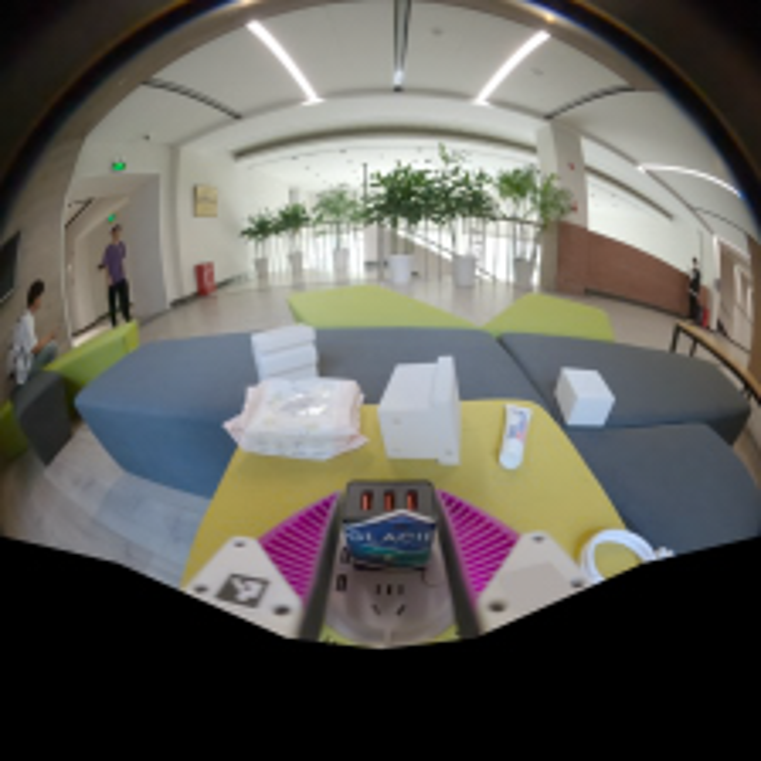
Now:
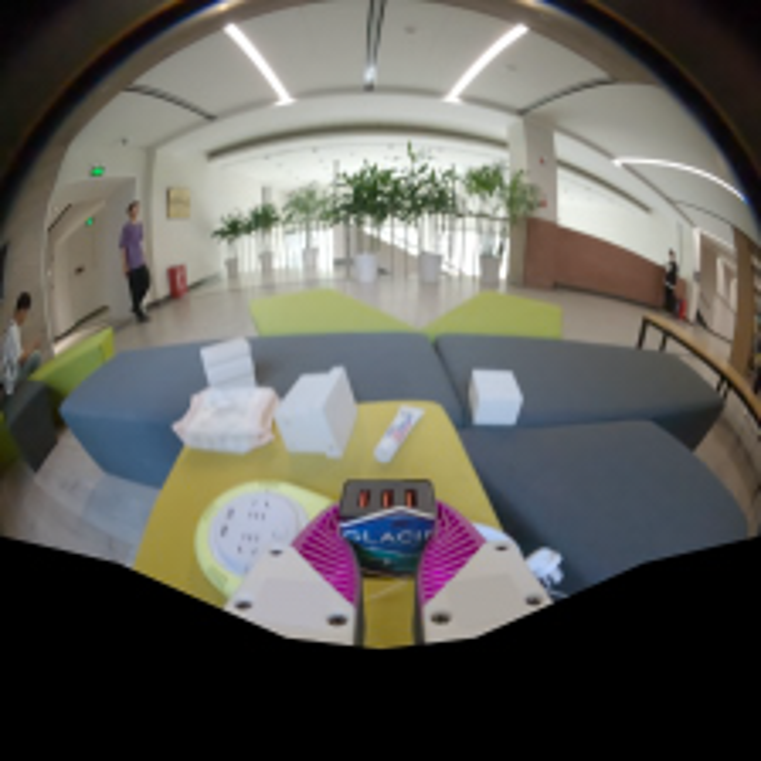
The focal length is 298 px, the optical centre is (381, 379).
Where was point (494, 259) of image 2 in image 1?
[527, 264]
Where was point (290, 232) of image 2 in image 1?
[320, 233]
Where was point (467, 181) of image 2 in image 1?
[500, 185]
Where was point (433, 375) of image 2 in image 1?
[512, 373]
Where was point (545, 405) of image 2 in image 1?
[625, 406]
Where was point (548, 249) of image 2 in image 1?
[580, 255]
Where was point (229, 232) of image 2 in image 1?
[257, 232]
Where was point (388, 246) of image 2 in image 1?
[422, 249]
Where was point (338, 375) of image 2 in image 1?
[447, 365]
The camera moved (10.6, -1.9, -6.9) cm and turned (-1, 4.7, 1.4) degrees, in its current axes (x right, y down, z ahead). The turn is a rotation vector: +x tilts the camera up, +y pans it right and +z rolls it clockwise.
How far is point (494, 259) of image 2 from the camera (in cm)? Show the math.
Match in image 1: (527, 264)
Lens distortion: too large to triangulate
Depth by eye ≈ 403.7 cm
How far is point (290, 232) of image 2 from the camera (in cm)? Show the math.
Match in image 1: (320, 233)
Lens distortion: too large to triangulate
Depth by eye ≈ 511.7 cm
